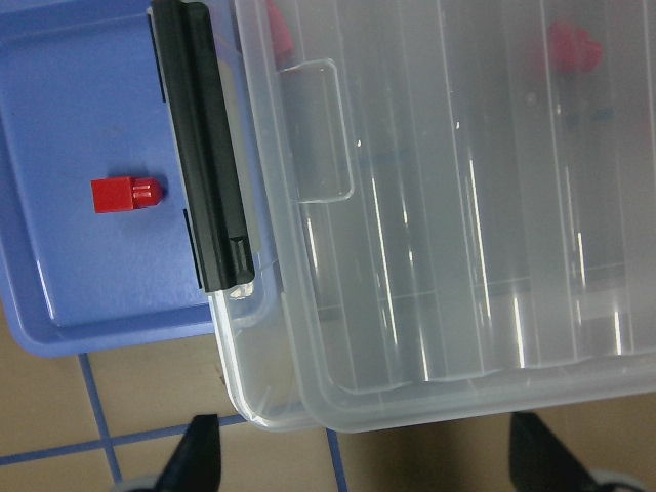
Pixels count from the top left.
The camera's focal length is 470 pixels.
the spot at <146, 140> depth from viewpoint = 0.47 metres.
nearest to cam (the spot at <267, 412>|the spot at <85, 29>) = The spot at <267, 412>.
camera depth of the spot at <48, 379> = 0.50 metres.
